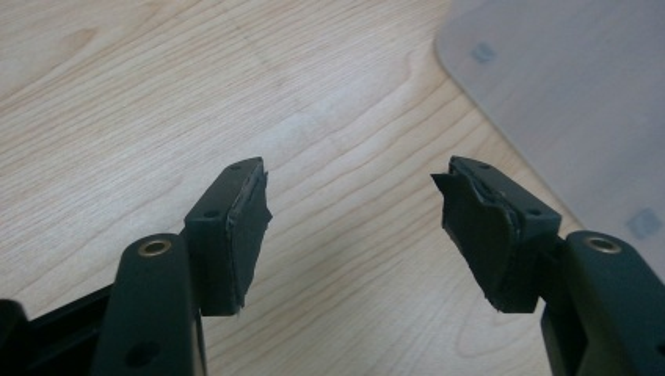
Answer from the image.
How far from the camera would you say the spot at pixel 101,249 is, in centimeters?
The camera is 14.0cm from the spot at pixel 101,249.
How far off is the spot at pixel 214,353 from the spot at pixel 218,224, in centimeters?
It comes to 8.3cm.
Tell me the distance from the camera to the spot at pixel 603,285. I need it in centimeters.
5.9cm or so.
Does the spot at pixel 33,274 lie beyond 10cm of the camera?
Yes.
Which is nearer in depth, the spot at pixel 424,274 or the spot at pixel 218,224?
The spot at pixel 218,224 is in front.
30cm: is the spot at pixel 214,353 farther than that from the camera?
No.
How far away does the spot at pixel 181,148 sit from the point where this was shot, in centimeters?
Maybe 15.6cm.
